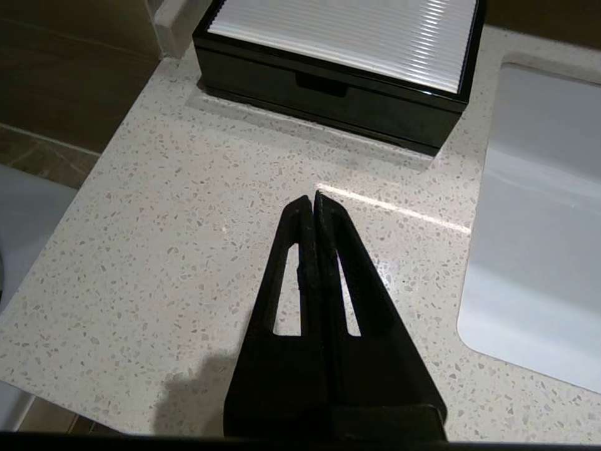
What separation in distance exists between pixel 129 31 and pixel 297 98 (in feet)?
0.576

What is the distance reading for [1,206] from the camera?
1.909ft

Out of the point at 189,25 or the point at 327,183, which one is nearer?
the point at 327,183

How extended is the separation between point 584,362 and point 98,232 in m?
0.376

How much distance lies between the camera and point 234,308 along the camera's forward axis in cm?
29.6

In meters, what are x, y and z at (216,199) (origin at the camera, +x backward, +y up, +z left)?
(-0.331, 0.021, 0.069)

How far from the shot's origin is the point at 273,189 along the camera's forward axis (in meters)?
0.337

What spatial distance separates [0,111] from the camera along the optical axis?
2.084 feet

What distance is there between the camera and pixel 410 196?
341 mm

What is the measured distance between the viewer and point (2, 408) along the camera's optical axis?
485 mm

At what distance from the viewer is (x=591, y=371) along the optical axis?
0.293 metres

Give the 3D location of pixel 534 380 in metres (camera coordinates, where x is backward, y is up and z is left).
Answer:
(-0.282, -0.106, -0.160)

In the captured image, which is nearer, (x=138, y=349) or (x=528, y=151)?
(x=138, y=349)

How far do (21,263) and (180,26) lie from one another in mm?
410

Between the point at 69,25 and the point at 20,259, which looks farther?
the point at 20,259

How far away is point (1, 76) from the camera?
529 mm

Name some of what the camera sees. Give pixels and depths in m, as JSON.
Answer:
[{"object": "bare counter", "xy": [178, 250], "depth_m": 0.312}]

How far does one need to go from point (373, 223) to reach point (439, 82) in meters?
0.115
